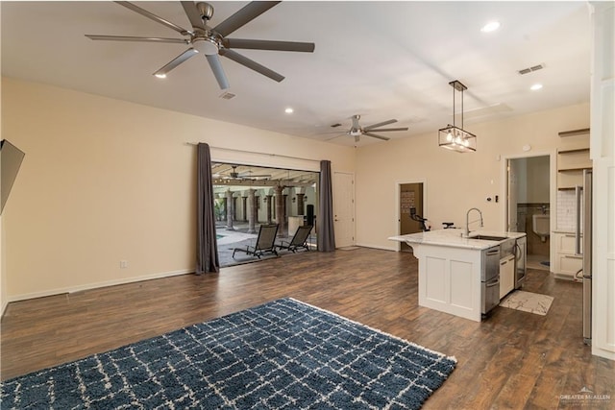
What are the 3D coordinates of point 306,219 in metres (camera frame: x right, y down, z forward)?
(-0.06, 0.60, 11.42)

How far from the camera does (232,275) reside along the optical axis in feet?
17.7

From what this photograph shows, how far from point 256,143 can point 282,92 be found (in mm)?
2327

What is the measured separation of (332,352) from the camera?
2533 mm

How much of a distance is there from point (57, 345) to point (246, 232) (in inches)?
395

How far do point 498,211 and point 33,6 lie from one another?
783cm

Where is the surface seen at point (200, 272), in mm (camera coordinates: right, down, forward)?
(-2149, 1349, 5496)

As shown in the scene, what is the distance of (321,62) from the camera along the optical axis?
137 inches

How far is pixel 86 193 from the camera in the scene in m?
4.54

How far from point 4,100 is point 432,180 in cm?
829

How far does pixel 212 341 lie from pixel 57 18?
3500 mm

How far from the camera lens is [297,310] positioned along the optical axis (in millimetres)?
3551

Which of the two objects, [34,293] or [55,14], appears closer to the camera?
[55,14]

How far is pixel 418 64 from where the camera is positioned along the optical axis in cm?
354

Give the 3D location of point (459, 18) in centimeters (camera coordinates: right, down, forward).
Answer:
(148, -181, 266)

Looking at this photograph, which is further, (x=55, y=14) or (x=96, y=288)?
(x=96, y=288)

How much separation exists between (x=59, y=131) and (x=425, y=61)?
549 centimetres

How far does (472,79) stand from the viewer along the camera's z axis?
13.1ft

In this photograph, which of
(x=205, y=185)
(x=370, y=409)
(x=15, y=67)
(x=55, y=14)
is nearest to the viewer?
(x=370, y=409)

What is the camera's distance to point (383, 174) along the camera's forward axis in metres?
8.12

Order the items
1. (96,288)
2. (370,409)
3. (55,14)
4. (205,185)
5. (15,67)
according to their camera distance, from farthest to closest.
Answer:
(205,185) > (96,288) > (15,67) > (55,14) > (370,409)

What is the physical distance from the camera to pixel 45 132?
4.20 m
